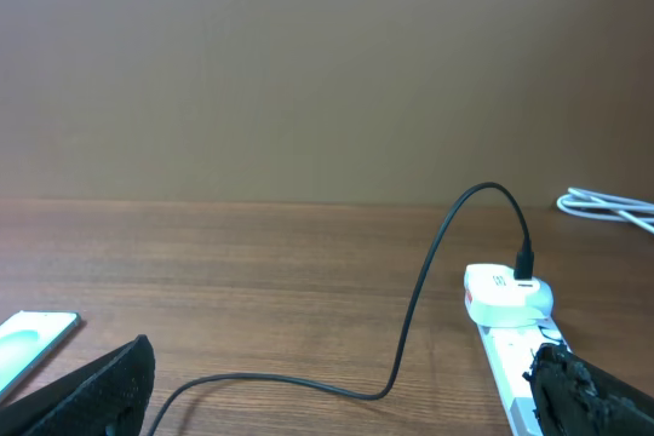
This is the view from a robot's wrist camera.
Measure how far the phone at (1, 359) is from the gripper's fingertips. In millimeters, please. 381 mm
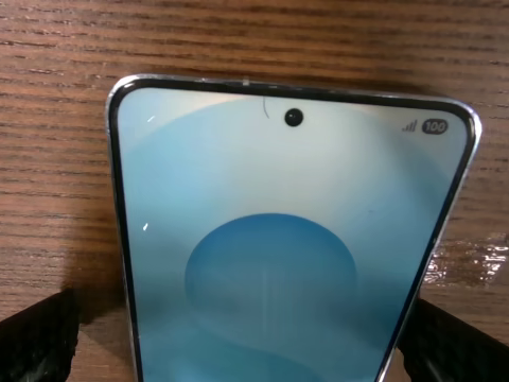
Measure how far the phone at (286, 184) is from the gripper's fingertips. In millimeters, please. 45 mm
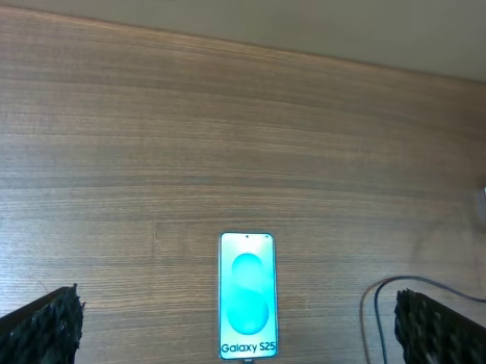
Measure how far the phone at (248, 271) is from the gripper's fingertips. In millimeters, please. 326 mm
